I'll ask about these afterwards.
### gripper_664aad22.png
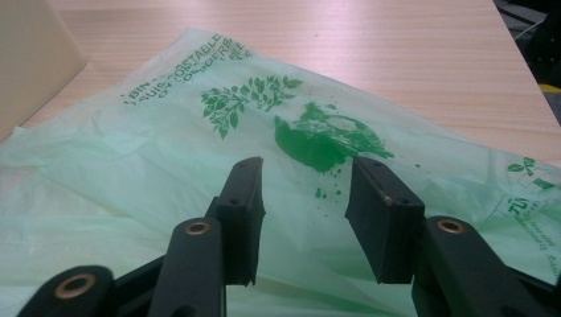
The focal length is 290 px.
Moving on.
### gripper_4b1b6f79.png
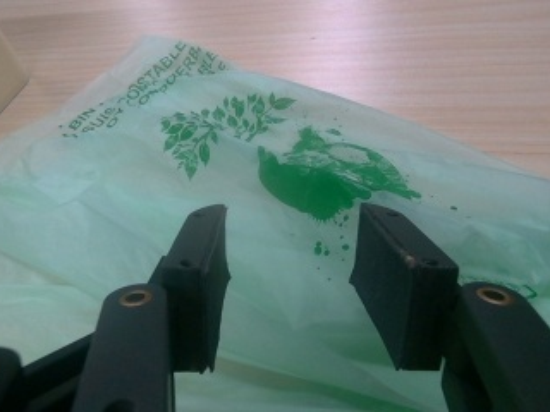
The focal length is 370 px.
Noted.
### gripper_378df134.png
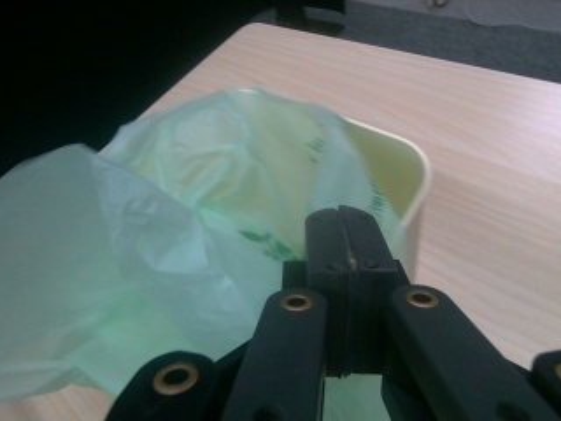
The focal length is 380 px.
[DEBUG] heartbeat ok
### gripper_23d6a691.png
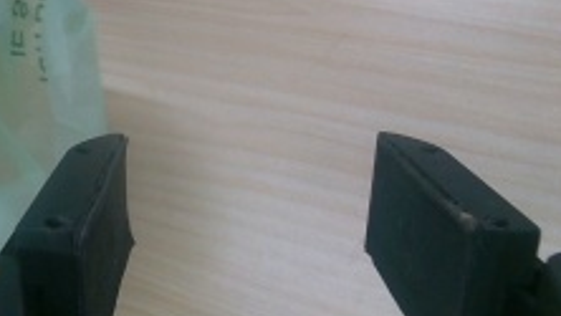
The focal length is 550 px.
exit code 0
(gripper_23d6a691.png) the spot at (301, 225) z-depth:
233 mm
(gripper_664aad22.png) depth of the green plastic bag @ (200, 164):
171 mm
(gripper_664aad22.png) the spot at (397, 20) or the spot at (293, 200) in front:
the spot at (293, 200)
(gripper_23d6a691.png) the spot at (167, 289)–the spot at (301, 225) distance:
62 mm
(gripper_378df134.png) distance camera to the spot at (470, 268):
283 mm
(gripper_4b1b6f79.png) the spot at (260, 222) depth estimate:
150 mm
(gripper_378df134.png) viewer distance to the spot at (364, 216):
117 mm
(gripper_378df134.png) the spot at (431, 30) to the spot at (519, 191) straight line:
1425 mm
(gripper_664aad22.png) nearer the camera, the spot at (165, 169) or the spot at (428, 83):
the spot at (165, 169)
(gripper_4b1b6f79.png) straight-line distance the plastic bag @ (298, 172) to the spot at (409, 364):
91 mm
